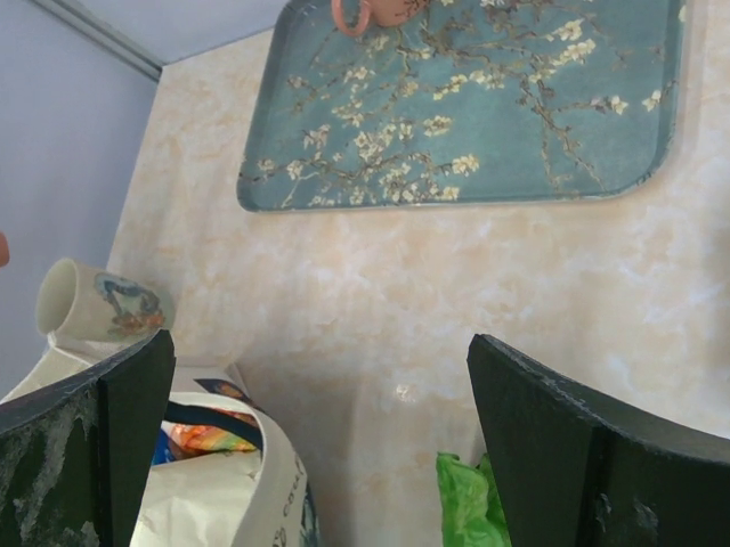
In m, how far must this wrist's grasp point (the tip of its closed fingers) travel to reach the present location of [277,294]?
0.402

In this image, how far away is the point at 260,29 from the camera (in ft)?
2.280

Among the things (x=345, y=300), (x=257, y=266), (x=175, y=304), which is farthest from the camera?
(x=175, y=304)

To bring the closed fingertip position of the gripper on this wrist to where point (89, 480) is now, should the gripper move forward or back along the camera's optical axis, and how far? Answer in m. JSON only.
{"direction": "back", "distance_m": 0.056}

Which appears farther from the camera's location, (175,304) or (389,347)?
(175,304)

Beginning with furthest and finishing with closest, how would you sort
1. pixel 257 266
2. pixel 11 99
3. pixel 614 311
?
pixel 11 99 → pixel 257 266 → pixel 614 311

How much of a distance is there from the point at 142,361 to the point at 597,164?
374mm

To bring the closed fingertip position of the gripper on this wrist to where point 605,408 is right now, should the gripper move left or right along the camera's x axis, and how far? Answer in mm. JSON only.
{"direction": "right", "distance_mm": 58}

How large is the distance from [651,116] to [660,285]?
5.05 inches

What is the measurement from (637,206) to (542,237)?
6.8cm

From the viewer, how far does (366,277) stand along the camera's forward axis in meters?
0.484

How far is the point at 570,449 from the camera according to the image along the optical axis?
0.089m

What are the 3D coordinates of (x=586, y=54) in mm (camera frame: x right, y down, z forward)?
(183, -181, 417)

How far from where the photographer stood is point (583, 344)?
0.366 m

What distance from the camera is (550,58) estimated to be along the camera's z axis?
1.422 feet

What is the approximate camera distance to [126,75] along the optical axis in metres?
0.825

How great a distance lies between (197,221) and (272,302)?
0.196 m

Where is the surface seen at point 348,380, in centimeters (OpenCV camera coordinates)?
(-1.6, 10.1, 46.6)

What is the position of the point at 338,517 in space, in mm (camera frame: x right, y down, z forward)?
(-24, 217, 433)

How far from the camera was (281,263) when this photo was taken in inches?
21.71

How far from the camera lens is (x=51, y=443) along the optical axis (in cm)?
7.9

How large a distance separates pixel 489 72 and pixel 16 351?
0.750 meters

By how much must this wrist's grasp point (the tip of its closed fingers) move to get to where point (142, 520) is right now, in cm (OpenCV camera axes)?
(-14.1, 14.9, 18.0)

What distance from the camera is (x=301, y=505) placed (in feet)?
1.087

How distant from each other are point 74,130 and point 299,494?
2.343 ft

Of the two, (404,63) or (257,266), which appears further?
(257,266)

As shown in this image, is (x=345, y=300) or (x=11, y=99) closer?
(x=345, y=300)
